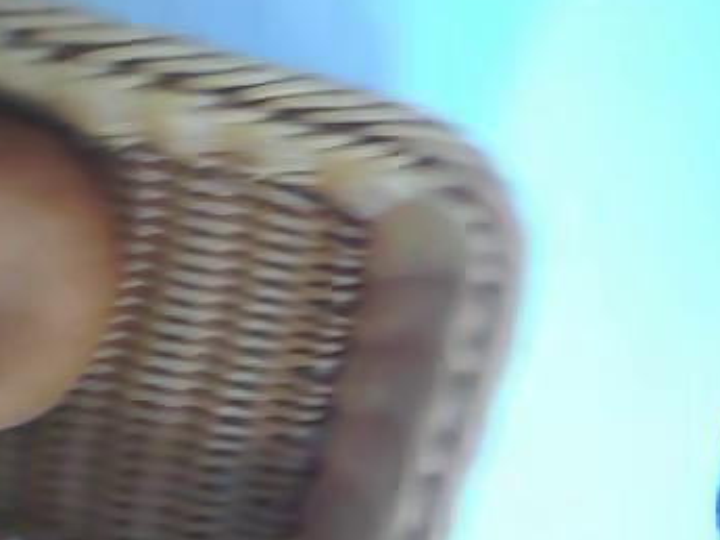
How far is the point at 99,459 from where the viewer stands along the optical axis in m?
0.324

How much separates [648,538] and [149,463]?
0.148 meters

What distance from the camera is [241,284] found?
31.4cm

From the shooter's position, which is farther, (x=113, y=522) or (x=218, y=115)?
(x=113, y=522)

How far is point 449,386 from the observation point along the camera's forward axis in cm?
23.5

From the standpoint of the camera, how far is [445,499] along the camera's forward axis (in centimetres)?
23.7

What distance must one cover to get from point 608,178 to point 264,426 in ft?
0.407

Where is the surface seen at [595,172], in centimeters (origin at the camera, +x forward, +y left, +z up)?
(30.9, -6.8, 2.8)

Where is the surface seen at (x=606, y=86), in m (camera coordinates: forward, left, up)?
(0.305, -0.071, 0.053)

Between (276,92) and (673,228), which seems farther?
(673,228)

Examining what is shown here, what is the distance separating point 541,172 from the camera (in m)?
0.309

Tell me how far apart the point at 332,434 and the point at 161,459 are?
0.169ft

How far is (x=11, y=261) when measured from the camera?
10.25 inches

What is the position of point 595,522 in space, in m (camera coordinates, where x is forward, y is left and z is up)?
(0.326, -0.069, -0.074)

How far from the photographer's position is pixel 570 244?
0.313m

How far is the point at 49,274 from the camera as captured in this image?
0.266 meters

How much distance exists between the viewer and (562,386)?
0.319 meters

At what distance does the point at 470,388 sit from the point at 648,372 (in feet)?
0.346

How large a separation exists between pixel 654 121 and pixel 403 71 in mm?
73

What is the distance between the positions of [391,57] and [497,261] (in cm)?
10.3

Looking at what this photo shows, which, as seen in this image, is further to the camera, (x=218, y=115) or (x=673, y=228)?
(x=673, y=228)
